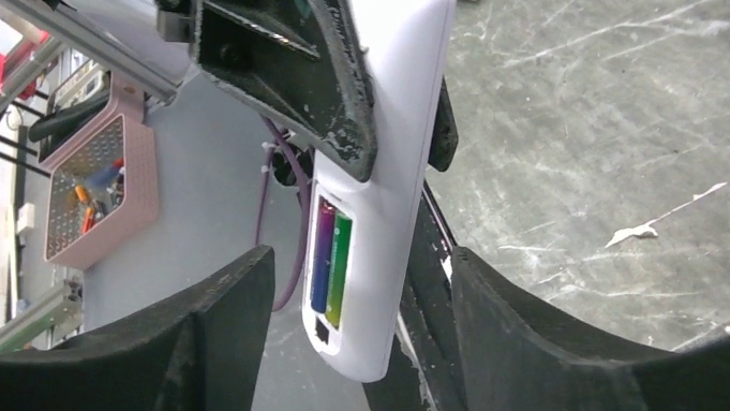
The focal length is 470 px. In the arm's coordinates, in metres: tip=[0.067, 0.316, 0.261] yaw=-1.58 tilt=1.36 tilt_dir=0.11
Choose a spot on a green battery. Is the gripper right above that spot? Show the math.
Green battery: pixel (342, 223)
Spot straight below the gripper: (360, 253)
Error right in the picture ≈ -0.004 m
Error up in the picture ≈ 0.010 m
Picture right, in the arm's axes = (cos(yaw), sin(yaw)) = (cos(-1.58), sin(-1.58)) = (-0.009, -1.000)
Picture up, in the arm's axes = (-sin(yaw), cos(yaw)) = (1.000, -0.009)
Move = error right × picture right + error up × picture up = -0.004 × (-0.009, -1.000) + 0.010 × (1.000, -0.009) = (0.010, 0.004) m
Target = tip + move = (0.067, 0.316) + (0.010, 0.004) = (0.077, 0.320) m
Length of the move = √(0.010² + 0.004²) = 0.011 m
Lined up (within 0.02 m)? 0.011 < 0.02, so yes
